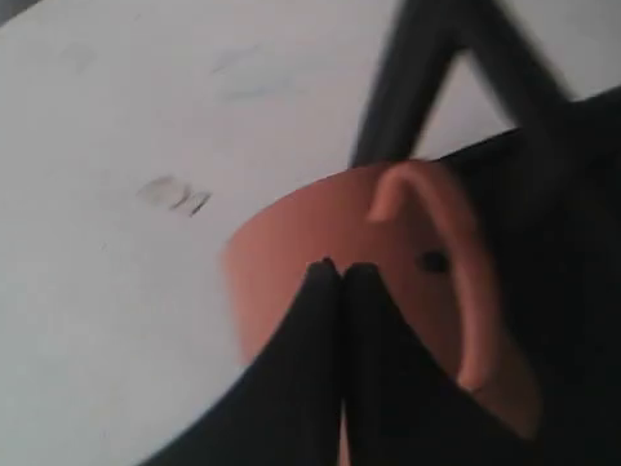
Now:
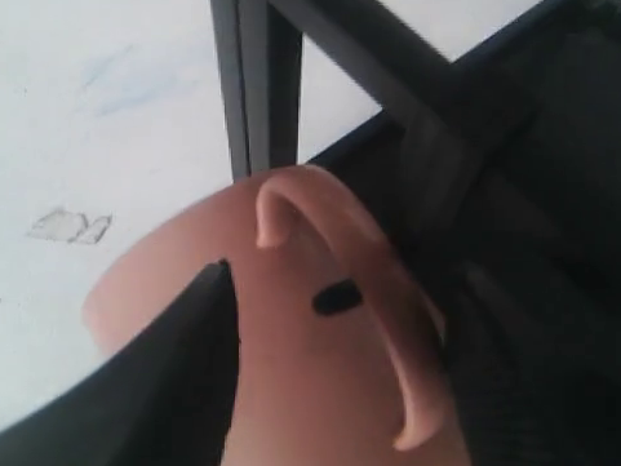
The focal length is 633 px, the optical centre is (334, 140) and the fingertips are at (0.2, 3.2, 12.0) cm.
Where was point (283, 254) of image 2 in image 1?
[389, 228]
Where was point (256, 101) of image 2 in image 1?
[400, 106]
